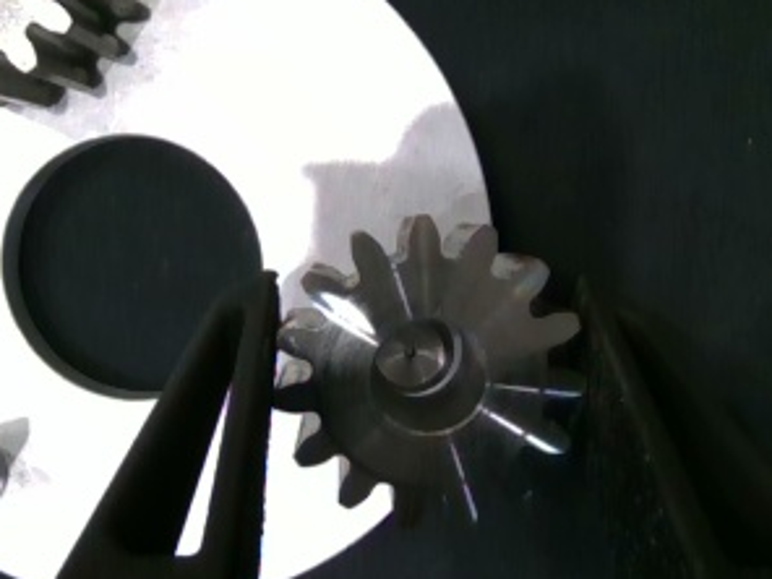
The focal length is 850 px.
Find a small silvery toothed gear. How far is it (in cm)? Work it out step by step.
Pixel: (418, 382)
Endpoints: (429, 217), (429, 504)
Size in the image = 504 − 217 = 287 px
Real size ≈ 4.0 cm
Depth = focal length × real size / size in the image = 850 × 4.0 / 287 = 11.8 cm
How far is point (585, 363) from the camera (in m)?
0.127
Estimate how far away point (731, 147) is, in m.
0.160
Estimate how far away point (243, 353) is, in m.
0.103
